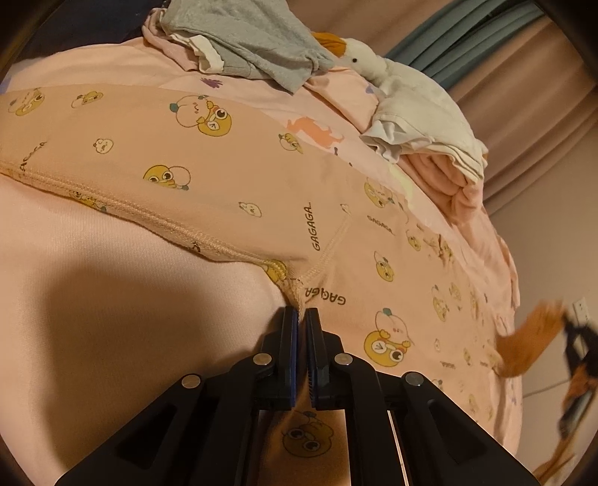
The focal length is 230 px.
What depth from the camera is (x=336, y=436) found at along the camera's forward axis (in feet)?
0.256

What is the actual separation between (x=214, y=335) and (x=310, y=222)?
9.0cm

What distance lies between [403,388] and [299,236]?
96mm

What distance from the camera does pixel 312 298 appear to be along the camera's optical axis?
11.9cm

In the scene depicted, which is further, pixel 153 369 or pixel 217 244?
pixel 217 244

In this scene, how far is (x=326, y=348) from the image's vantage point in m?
0.087

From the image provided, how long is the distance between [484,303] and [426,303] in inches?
12.31

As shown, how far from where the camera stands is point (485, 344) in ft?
0.882

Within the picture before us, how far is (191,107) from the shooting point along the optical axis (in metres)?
0.124

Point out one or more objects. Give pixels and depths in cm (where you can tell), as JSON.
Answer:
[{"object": "pink bed sheet", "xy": [93, 318]}, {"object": "white goose plush", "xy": [392, 82], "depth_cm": 54.3}, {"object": "small peach garment", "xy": [262, 176], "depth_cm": 13.8}]

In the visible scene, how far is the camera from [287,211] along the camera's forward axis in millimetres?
137

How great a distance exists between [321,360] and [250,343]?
31 mm

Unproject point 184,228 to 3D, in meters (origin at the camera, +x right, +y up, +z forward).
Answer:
(-0.050, 0.012, 0.090)

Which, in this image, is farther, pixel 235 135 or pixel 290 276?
pixel 235 135

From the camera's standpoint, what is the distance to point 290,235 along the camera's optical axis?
128 millimetres

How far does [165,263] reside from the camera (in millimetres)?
83

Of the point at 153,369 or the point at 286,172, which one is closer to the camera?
the point at 153,369

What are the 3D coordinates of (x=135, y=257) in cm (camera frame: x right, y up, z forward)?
(-6.6, -0.1, 7.6)
